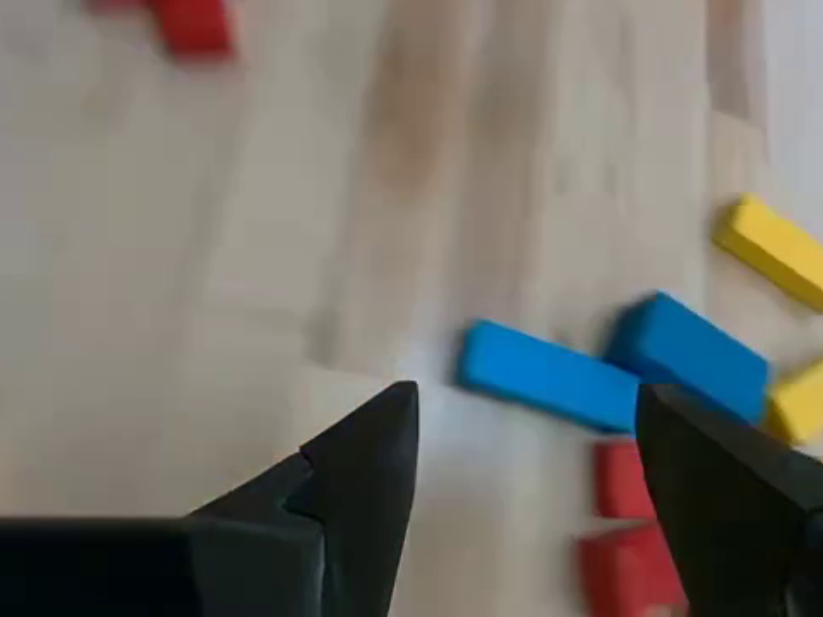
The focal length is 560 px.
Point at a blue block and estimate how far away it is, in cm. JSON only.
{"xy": [516, 367], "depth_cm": 21.2}
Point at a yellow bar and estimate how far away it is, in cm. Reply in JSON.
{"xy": [760, 237], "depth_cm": 27.1}
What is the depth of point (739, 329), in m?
0.273
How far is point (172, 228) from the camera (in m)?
0.201
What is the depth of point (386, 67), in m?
0.248
